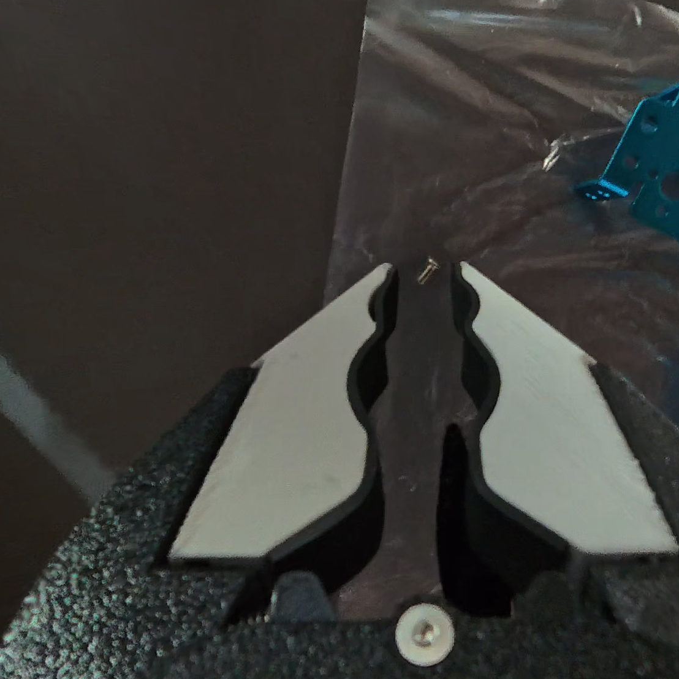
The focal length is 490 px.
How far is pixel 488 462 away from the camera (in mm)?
73

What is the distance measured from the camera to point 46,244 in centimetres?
16.9

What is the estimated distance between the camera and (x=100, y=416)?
0.590ft

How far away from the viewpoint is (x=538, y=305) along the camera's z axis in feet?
0.49

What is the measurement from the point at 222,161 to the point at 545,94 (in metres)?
0.10

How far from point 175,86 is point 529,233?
11.4 cm

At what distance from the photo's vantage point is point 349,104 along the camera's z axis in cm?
14.6

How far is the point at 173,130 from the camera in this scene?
0.16 m

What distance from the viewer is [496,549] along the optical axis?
0.233ft

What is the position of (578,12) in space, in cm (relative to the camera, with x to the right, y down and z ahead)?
(7.0, -9.6, 12.8)

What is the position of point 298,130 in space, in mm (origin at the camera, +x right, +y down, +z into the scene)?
(-10, -63, 150)

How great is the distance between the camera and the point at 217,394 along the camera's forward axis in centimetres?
9.4

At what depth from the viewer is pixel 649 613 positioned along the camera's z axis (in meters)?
0.05

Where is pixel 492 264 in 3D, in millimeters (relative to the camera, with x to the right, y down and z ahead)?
(50, -24, 149)
